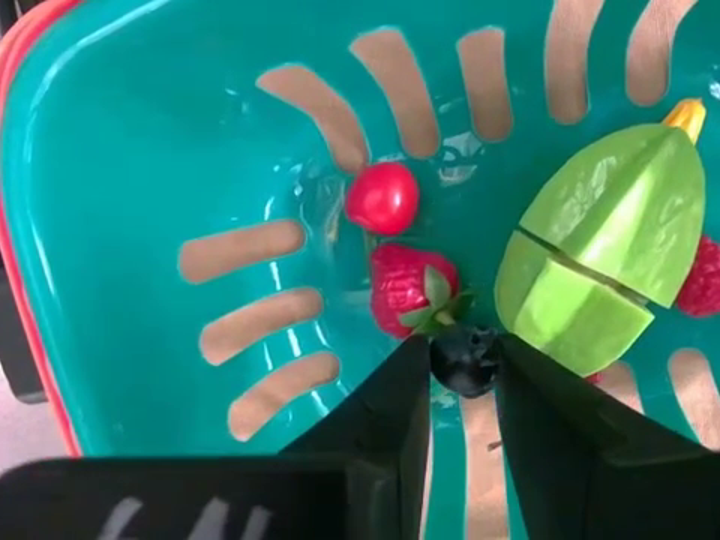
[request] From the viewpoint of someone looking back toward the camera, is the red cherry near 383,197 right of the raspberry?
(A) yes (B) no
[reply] A
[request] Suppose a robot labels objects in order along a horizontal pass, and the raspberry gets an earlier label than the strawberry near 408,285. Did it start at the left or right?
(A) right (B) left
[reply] A
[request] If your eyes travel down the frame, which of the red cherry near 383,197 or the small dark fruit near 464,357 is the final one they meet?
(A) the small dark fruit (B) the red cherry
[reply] A
